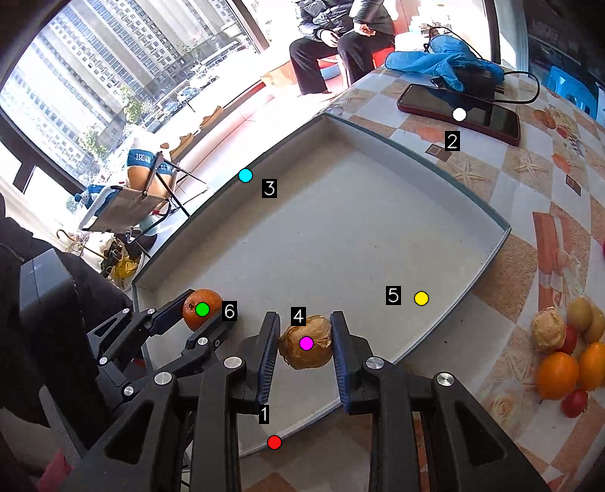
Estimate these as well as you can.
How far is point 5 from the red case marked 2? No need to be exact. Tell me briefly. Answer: Close to 225 millimetres.
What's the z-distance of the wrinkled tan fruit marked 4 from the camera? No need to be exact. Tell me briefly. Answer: Somewhere near 104 millimetres.
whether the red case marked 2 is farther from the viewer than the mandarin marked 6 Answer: yes
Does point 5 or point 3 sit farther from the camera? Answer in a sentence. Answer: That's point 3.
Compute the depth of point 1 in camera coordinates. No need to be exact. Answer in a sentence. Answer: It's 127 millimetres away.
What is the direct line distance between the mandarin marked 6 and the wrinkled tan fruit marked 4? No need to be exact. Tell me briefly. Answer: Estimated: 96 millimetres.
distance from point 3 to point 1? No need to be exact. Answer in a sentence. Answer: It comes to 236 millimetres.
